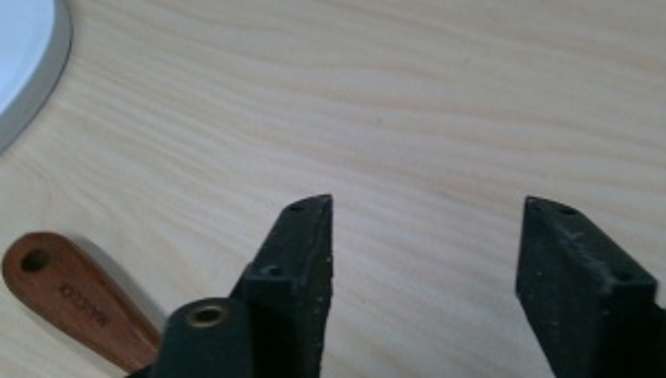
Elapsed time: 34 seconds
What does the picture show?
It shows black gripper jaws over a light wood-grain surface, with a brown handle at the lower left and part of a rounded white object at the top left.
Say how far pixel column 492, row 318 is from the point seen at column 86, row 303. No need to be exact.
131 mm
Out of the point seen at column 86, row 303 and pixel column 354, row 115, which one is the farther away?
Pixel column 354, row 115
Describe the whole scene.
A pale surface with a wood-grain pattern fills most of the view, with two black gripper jaws reaching in from the bottom. At the lower left is a brown wooden-looking handle with a hole near its rounded end and markings on it. Part of a white object with a curved edge shows in the top left corner.
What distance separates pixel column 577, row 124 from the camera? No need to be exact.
184 mm
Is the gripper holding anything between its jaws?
No, nothing is between them.
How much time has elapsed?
34 seconds have elapsed.
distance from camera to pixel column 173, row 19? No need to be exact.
266 mm
